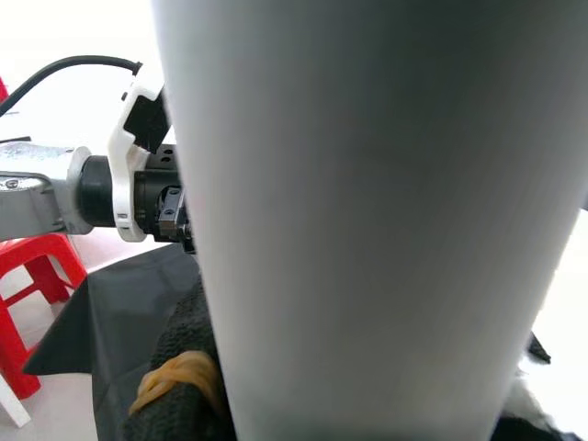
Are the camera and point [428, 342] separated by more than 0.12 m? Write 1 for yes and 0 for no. 0
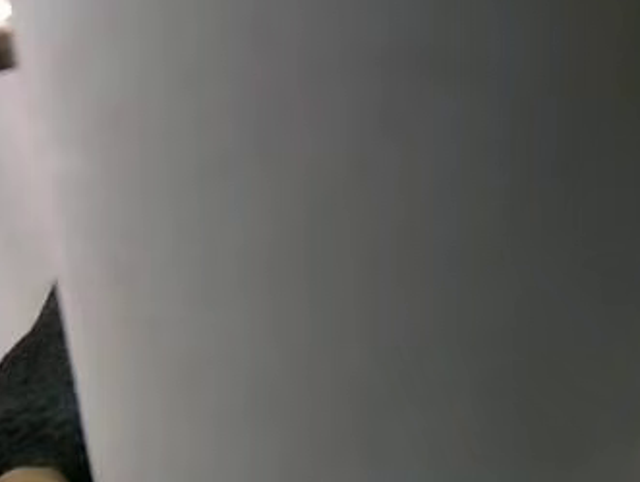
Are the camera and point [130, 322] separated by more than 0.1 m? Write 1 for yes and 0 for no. 0
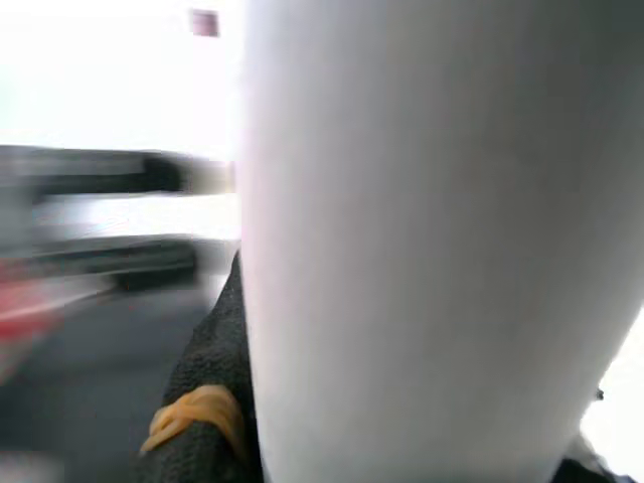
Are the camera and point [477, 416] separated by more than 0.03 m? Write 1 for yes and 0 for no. 1
